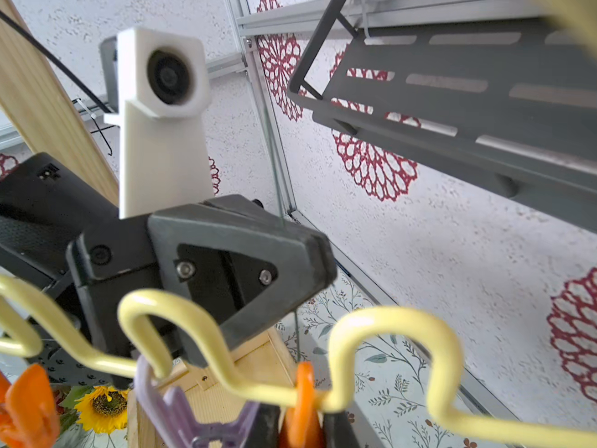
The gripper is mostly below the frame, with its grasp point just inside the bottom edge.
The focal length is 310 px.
How far to go forward till I'm level with the lilac clothespin at (168,405), in centimetres? Number only.
Answer: 1.3
How far does the orange clothespin at (302,445) sit from the gripper fingertips, in centimetres? Number only.
Answer: 1.9
pointing line of jaws within 3 cm of the lilac clothespin at (168,405)
(yes/no)
Answer: no
